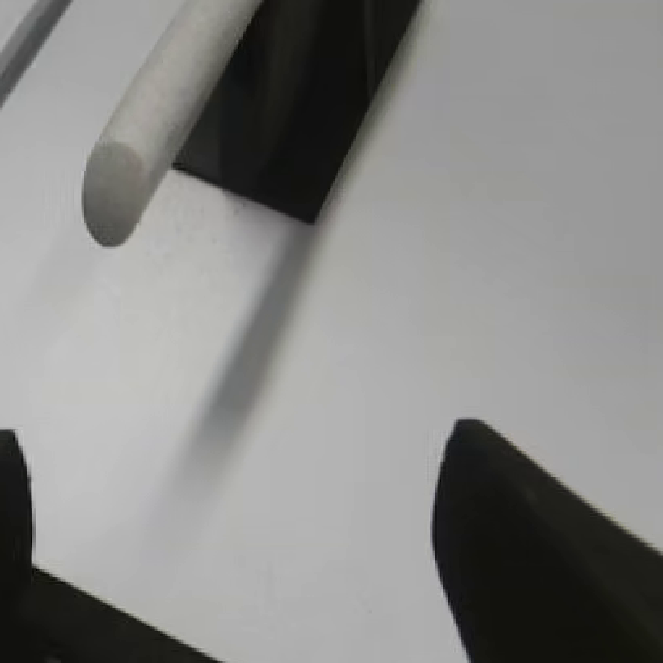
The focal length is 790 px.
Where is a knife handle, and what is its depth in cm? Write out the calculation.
Location: (164, 118)
Edge pixels: (136, 75), (200, 112)
Size in the image = √((200 - 136)² + (112 - 75)²) = 74 px
Physical size ≈ 2.1 cm
Depth = focal length × physical size / size in the image = 790 × 2.1 / 74 = 22.4 cm
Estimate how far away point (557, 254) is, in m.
0.373
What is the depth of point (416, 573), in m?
0.316
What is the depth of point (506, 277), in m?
0.368
